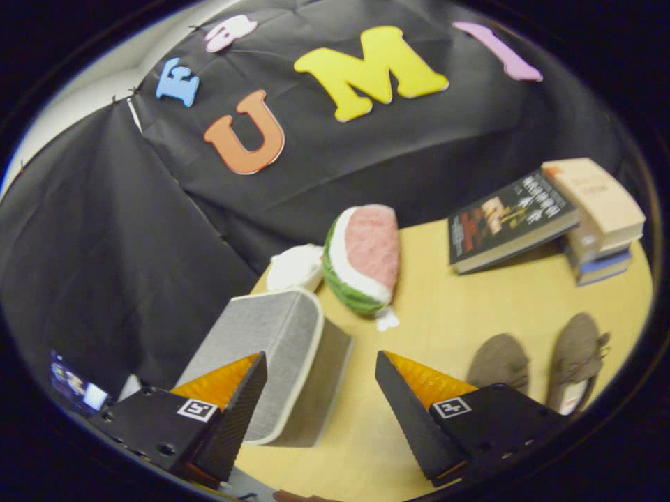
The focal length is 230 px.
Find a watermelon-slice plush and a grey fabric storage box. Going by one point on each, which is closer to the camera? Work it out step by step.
Watermelon-slice plush: pixel (360, 256), depth ≈ 39.0 cm
Grey fabric storage box: pixel (304, 394), depth ≈ 24.0 cm
Depths: 24.0 < 39.0
Closer to the camera: grey fabric storage box
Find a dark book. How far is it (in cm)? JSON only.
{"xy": [481, 232], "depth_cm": 35.1}
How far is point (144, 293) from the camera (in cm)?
72.5
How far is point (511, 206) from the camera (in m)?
0.309
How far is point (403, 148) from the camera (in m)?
0.532
